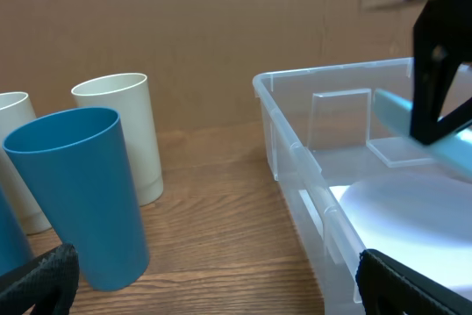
1. Horizontal direction for moving the blue cup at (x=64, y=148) to the container at (x=374, y=196)? (left/right)
A) left
B) right
B
2. Does sliding the blue cup across to the container at (x=374, y=196) bring it closer to the camera or take it farther from the camera?
A) farther
B) closer
A
3. Toward the blue cup, does the container at (x=374, y=196) need to move up or down in the image?
A) up
B) down
A
